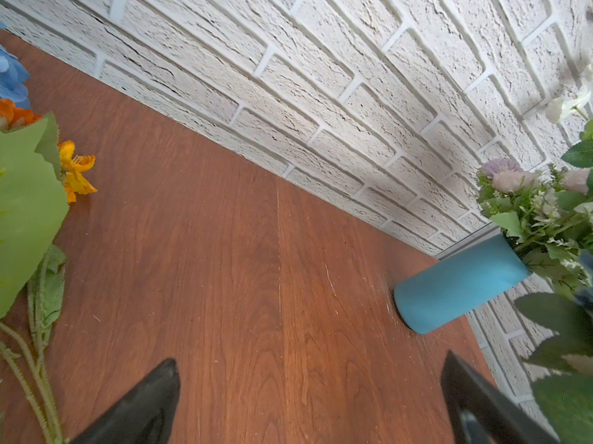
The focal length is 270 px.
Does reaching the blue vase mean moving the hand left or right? right
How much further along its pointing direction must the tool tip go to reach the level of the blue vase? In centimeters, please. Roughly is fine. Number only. 28
